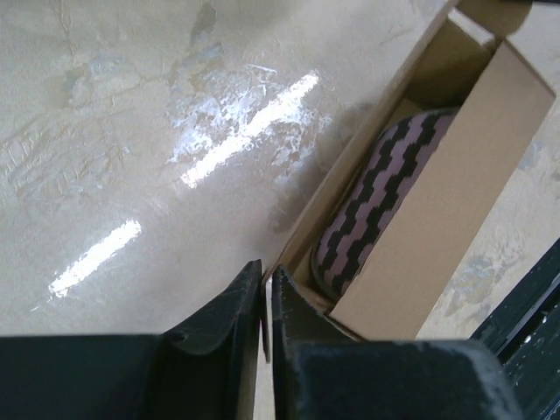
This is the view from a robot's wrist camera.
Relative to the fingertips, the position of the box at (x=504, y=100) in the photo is higher.
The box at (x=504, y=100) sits 15.7 centimetres from the gripper's fingertips.
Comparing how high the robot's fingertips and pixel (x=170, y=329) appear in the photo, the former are higher.
